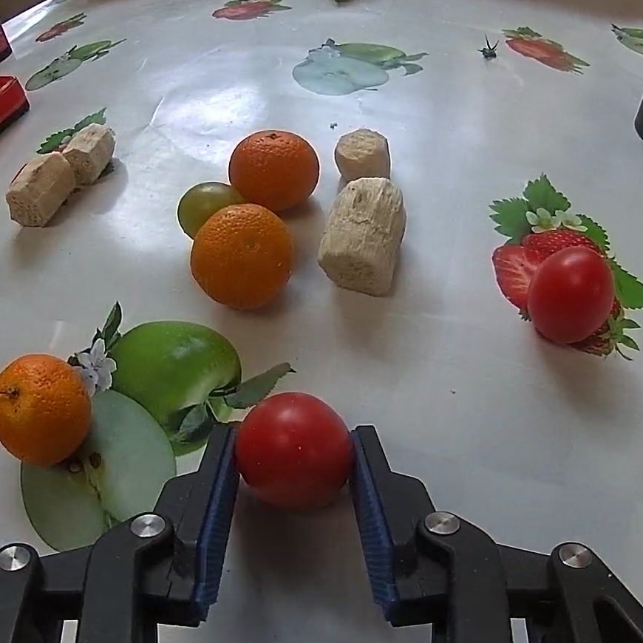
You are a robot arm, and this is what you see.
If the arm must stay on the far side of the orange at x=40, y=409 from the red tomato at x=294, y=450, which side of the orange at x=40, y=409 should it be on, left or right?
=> left
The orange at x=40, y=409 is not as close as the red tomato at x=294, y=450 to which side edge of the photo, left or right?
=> right
